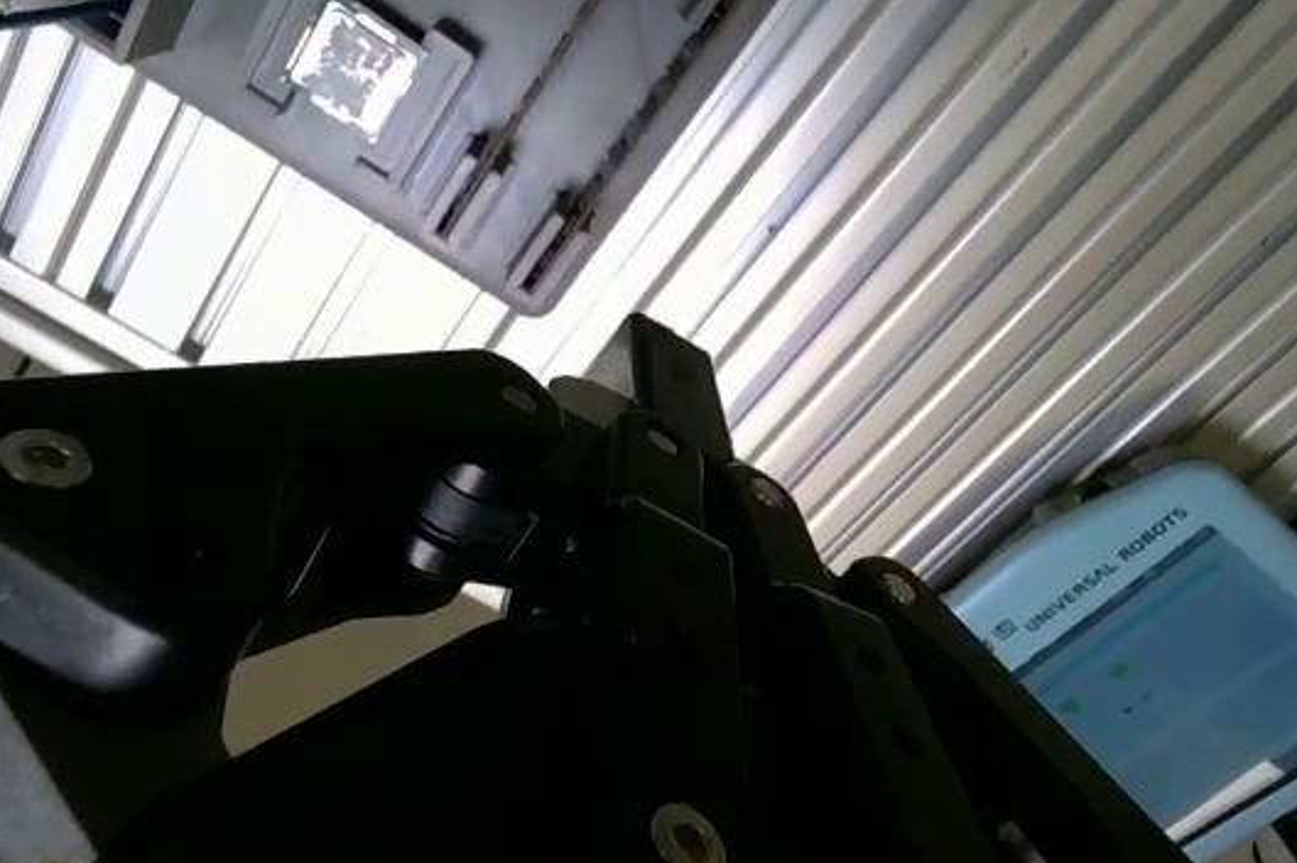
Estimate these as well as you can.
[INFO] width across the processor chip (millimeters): 36
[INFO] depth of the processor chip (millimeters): 321
